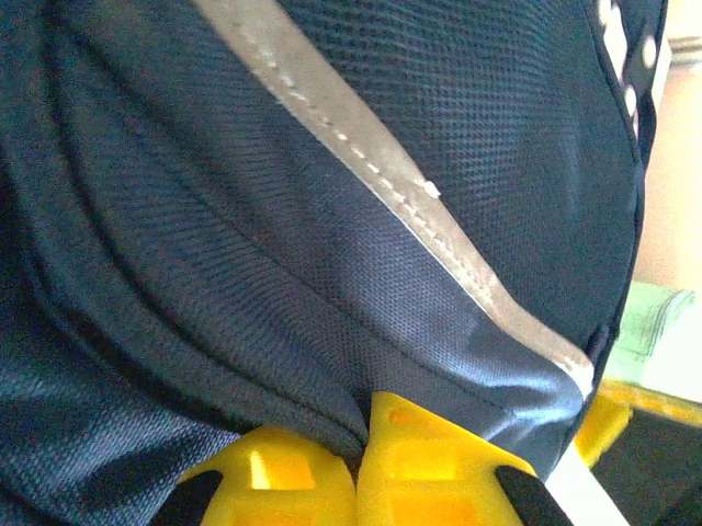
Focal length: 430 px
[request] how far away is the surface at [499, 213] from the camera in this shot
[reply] 11.8 cm
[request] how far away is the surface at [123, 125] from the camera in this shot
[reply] 6.5 cm
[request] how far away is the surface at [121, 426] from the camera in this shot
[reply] 7.1 cm
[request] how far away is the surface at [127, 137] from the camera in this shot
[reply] 6.6 cm
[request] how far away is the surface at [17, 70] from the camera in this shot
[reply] 5.8 cm
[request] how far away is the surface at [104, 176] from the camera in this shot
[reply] 6.4 cm
